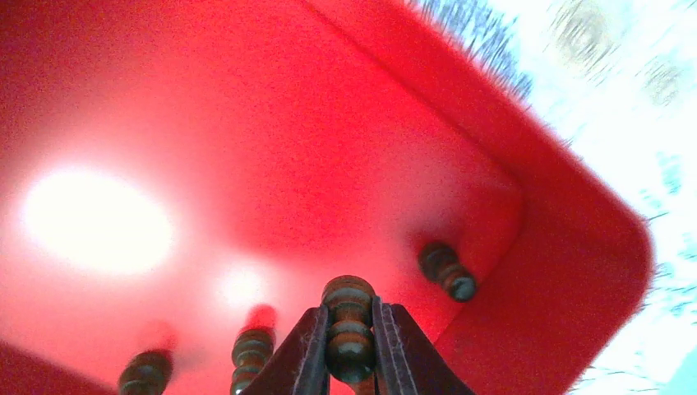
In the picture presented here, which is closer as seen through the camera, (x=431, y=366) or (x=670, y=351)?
(x=431, y=366)

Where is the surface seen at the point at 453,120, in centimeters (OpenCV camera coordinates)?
(3.6, -2.8, 12.4)

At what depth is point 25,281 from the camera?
4.71 inches

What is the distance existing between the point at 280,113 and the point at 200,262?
6.1 cm

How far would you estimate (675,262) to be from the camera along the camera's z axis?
16.2 centimetres

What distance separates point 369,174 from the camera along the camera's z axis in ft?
0.42

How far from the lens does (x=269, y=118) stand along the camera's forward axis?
0.12 m

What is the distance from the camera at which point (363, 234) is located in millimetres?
134

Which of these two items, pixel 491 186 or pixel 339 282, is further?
pixel 491 186

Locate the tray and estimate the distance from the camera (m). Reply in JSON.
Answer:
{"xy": [460, 197], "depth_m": 0.136}

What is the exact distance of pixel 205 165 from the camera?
0.393ft

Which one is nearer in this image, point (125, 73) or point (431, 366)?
point (431, 366)

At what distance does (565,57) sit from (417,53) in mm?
82

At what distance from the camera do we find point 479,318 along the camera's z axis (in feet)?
0.45

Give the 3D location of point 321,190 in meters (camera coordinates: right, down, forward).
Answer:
(-0.010, -0.004, 0.128)

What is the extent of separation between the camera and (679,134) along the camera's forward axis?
147 mm

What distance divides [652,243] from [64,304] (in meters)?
0.18

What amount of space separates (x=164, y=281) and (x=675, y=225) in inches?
8.53
